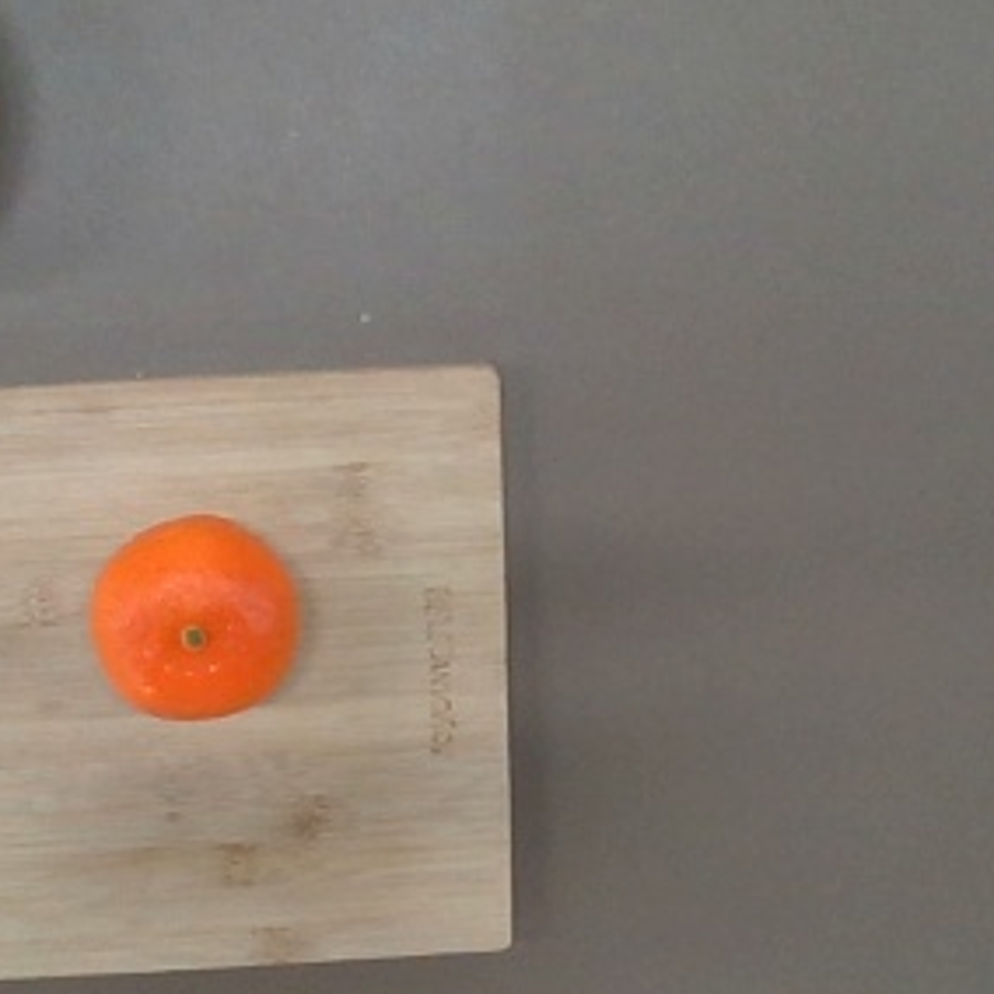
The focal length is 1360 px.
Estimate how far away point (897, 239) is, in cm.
52.0
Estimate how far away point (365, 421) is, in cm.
51.3
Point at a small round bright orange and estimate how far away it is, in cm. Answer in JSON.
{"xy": [190, 614], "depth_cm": 46.7}
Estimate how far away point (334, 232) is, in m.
0.514
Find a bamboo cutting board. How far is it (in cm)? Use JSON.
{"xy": [323, 824], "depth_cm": 54.3}
